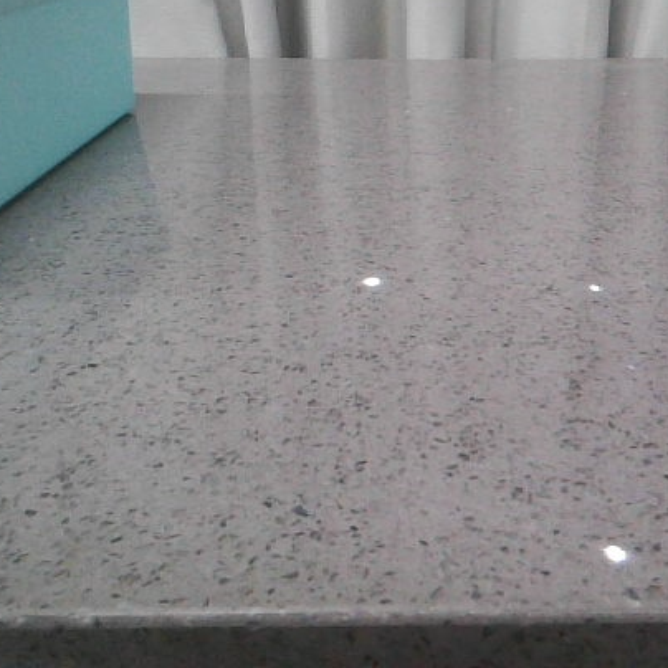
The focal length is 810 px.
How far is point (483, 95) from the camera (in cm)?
84.7
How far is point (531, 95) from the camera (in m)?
0.780
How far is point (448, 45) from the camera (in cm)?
75.1
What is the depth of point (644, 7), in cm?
74.8
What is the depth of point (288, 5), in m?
0.839
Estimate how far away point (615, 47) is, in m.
0.784
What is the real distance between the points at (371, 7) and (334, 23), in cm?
7.0
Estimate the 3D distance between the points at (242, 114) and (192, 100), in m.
0.085
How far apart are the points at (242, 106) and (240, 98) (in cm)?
0.8
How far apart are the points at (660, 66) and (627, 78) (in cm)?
3.8
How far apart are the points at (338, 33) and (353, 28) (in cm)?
2.1
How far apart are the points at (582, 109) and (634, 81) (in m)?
0.056
